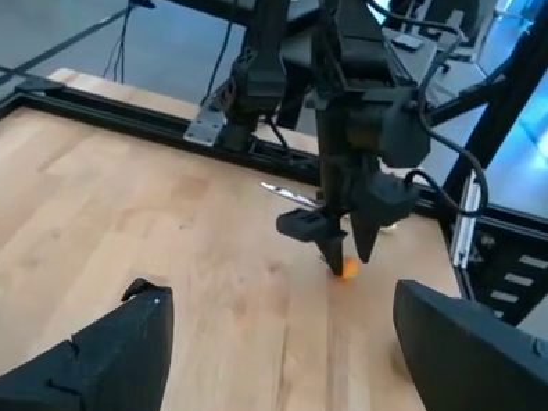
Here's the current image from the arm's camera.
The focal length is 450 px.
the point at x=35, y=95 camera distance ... 0.737 meters
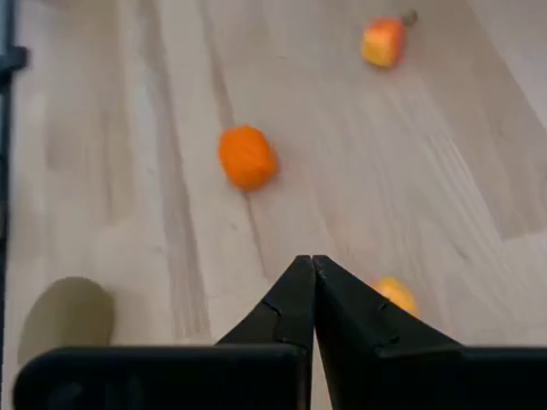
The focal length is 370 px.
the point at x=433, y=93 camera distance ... 0.244 meters
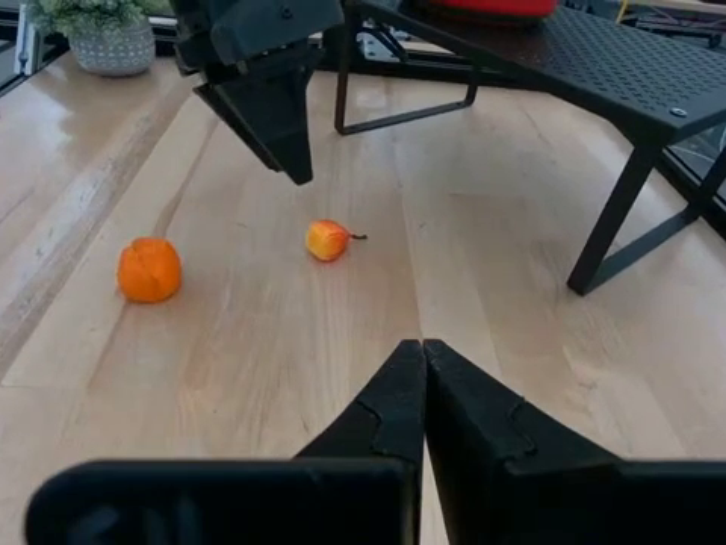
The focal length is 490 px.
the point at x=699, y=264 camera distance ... 0.409 meters
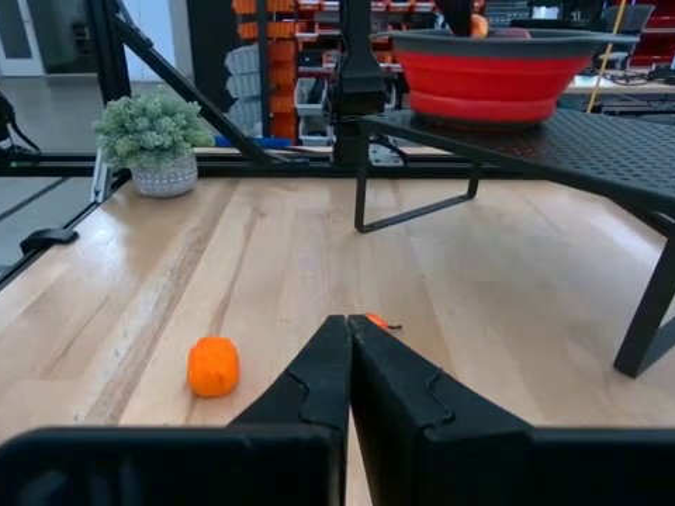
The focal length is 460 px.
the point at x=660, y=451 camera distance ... 0.036 meters
